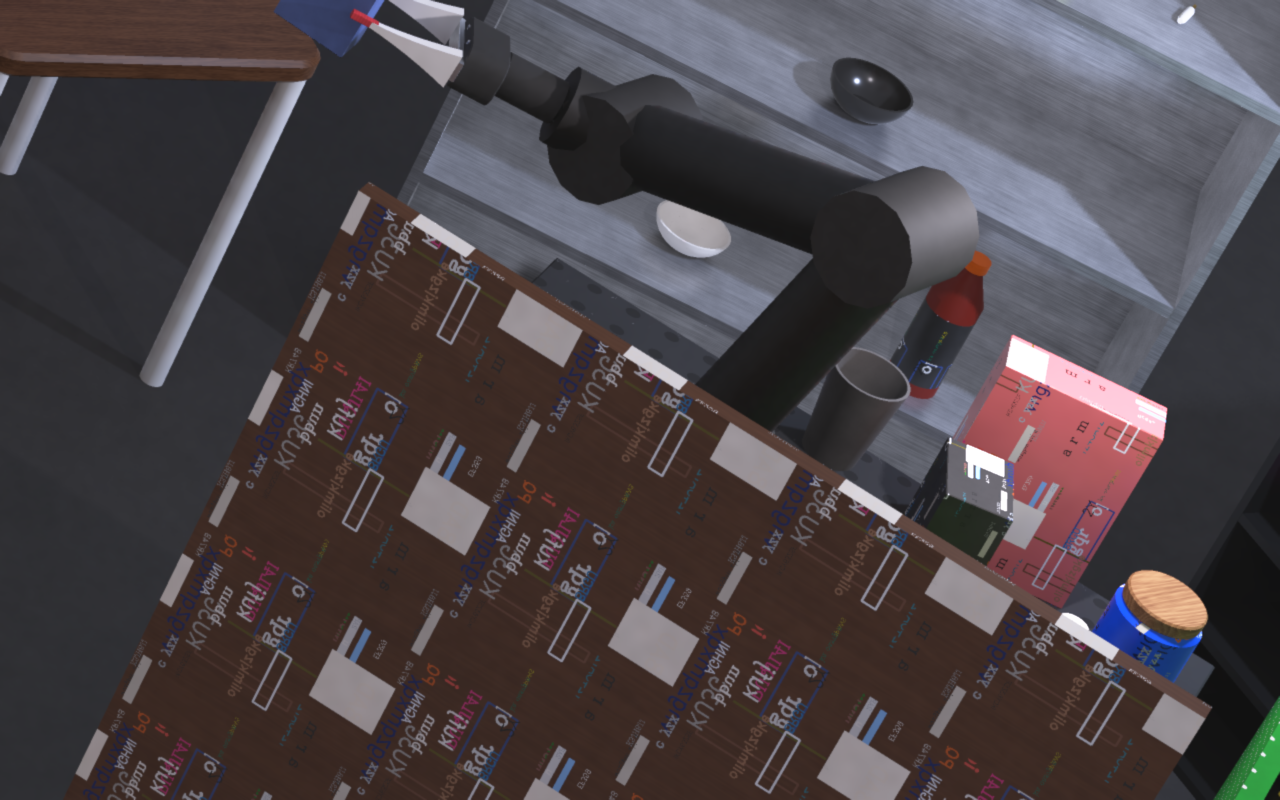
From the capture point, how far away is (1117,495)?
191.69 inches

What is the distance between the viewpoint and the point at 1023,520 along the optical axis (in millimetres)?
4897

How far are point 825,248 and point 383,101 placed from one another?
2192mm

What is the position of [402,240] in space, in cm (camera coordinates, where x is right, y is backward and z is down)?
(-18.2, -404.4, -12.2)

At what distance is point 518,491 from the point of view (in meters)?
4.09

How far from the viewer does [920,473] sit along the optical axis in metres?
6.34

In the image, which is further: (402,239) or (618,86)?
(618,86)

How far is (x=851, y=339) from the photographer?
454.8 cm

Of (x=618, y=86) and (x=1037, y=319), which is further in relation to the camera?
(x=1037, y=319)

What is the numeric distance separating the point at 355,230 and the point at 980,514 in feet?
2.77

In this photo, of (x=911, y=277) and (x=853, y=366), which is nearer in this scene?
(x=911, y=277)

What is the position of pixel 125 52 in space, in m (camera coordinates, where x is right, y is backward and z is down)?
(-0.538, -5.512, -0.364)

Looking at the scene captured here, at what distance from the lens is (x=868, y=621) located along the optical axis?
402.6 centimetres

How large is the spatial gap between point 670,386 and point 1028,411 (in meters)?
0.90

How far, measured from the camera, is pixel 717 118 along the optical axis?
616.8cm

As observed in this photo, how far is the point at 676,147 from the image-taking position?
472.7cm

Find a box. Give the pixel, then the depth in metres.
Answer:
[1059, 461], 4.860 metres

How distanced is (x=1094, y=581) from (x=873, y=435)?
1.52 metres
